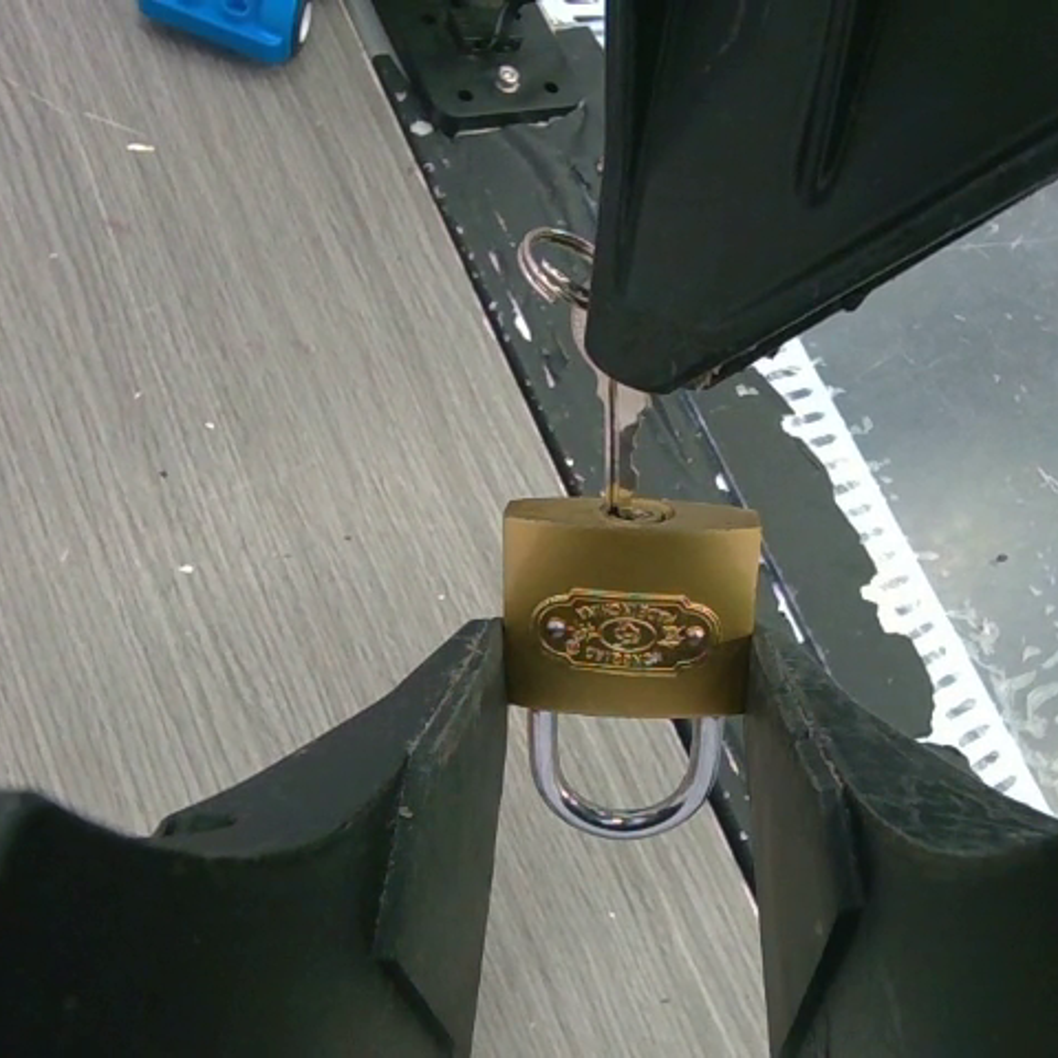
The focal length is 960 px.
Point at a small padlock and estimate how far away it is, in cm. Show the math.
Location: (633, 583)
Opposite edges: (506, 605), (755, 611)
Apparent size = sqrt((755 - 506)**2 + (611 - 605)**2) = 249 px
Real size ~ 3.5 cm
Distance from the camera = focal length * real size / apparent size = 960 * 3.5 / 249 = 13.5 cm
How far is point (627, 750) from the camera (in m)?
0.32
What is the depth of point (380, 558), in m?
0.31
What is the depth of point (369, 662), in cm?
30.0
